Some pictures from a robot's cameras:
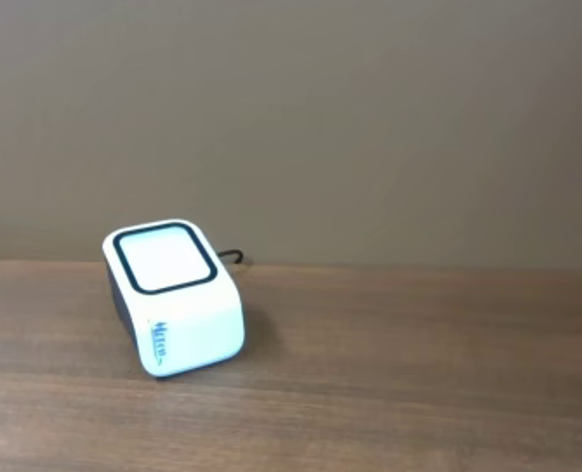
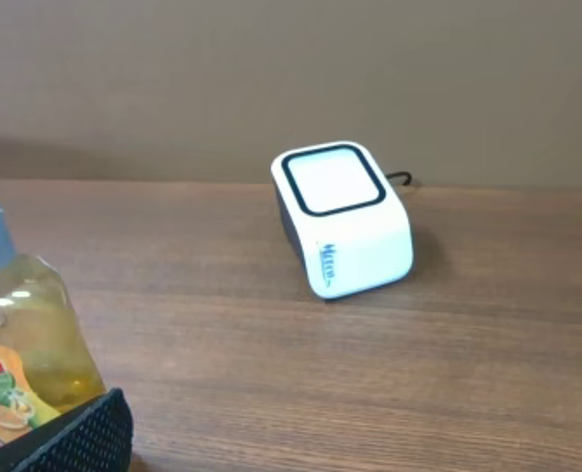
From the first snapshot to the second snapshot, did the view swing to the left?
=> yes
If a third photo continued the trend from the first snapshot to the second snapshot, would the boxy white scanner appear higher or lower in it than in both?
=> higher
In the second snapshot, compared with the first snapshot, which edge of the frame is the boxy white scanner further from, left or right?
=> left
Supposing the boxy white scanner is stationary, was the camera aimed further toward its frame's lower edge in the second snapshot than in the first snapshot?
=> yes
